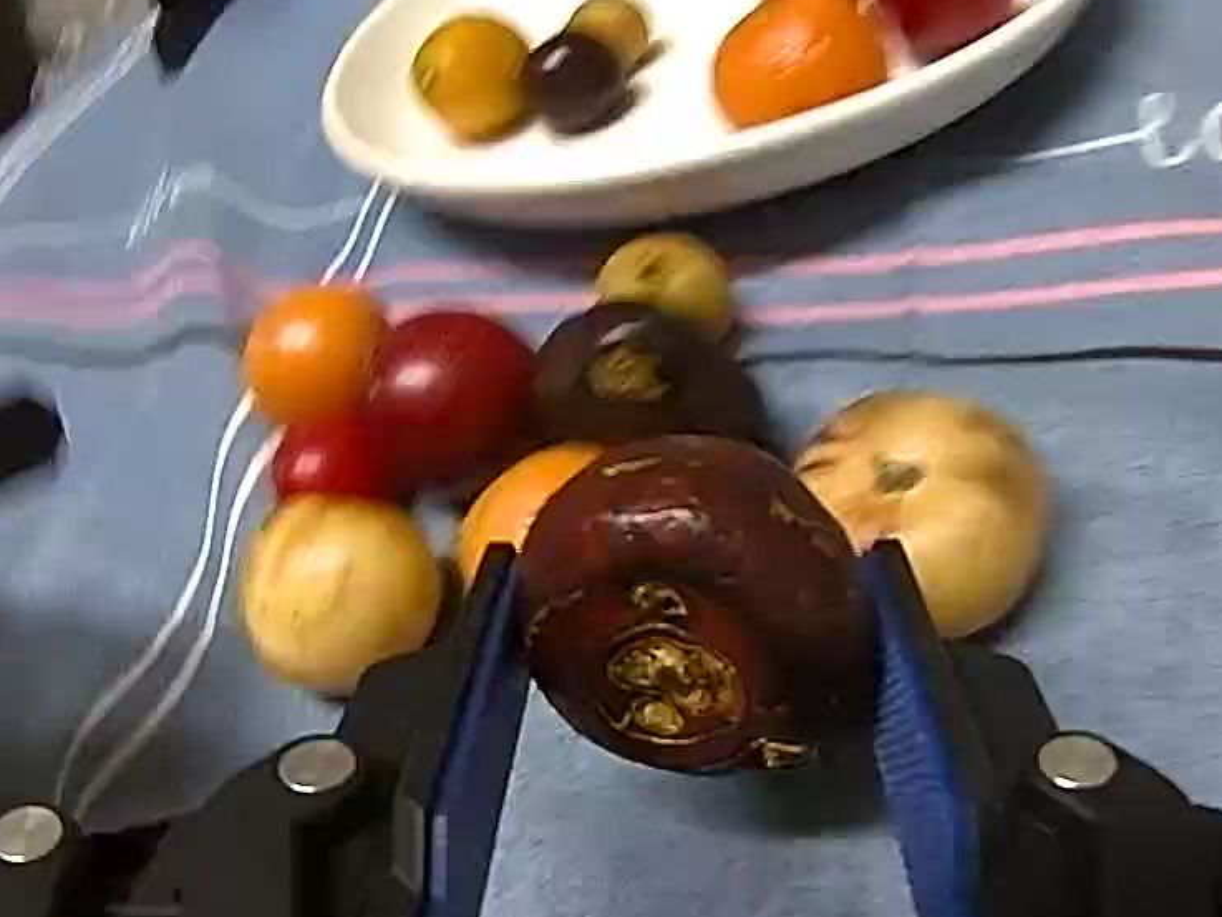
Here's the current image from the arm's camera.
<question>For someone facing the lens head-on, which arm, right or left, would have to reach across their body to touch the pale yellow round fruit at pixel (340, 589)?</question>
<answer>left</answer>
<question>If a card slides sideways across the lens and the blotched pale fruit at pixel (929, 499) is still visible after the large red fruit at pixel (450, 392) is hidden, which side did the card come from, right or left?</question>
<answer>left</answer>
<question>Drawing a vertical divider line midway between the large red fruit at pixel (450, 392) and the blotched pale fruit at pixel (929, 499), which side of it is the large red fruit at pixel (450, 392) on, right or left?</question>
<answer>left</answer>
